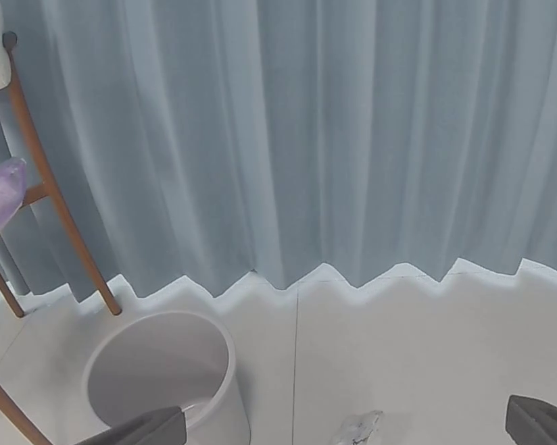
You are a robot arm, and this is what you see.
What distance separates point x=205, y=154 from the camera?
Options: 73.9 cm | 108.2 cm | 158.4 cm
73.9 cm

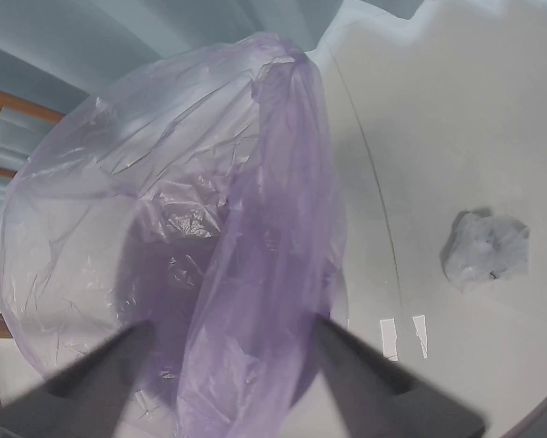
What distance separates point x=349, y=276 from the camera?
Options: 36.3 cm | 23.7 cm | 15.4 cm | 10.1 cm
36.3 cm

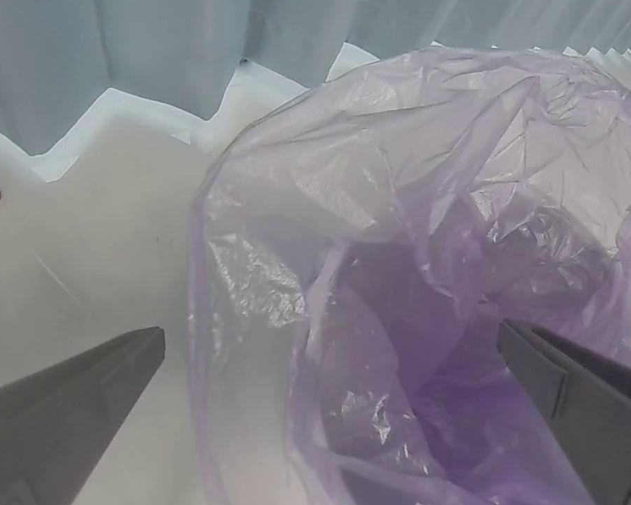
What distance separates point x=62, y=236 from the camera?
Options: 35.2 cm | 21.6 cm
35.2 cm

